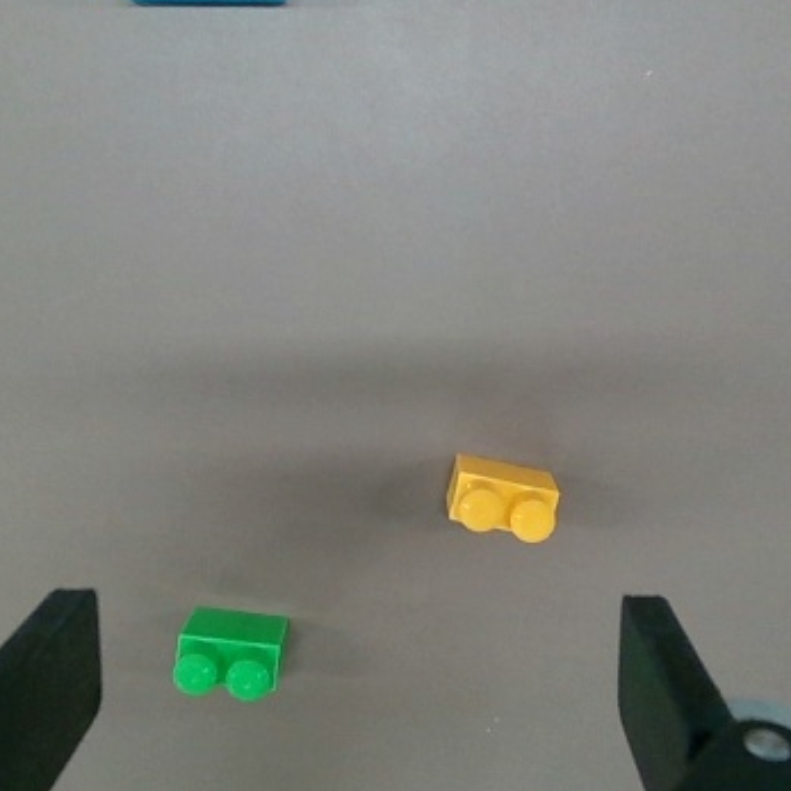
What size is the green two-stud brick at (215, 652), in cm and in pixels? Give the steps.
Actual size ≈ 6.7 cm
Opposite edges: (176, 647), (284, 661)
Size in pixels = √((284 - 176)² + (661 - 647)²) = 109 px
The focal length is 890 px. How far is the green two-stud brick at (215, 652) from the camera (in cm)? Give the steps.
Distance from the camera = focal length · actual size / size in pixels = 890 · 6.7 / 109 = 54.7 cm
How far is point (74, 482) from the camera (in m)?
0.563
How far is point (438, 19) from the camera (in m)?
0.535
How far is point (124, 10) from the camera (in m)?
0.531
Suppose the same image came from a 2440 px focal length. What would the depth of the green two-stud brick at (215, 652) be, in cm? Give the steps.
Distance from the camera = focal length · actual size / size in pixels = 2440 · 6.7 / 109 = 150.0 cm
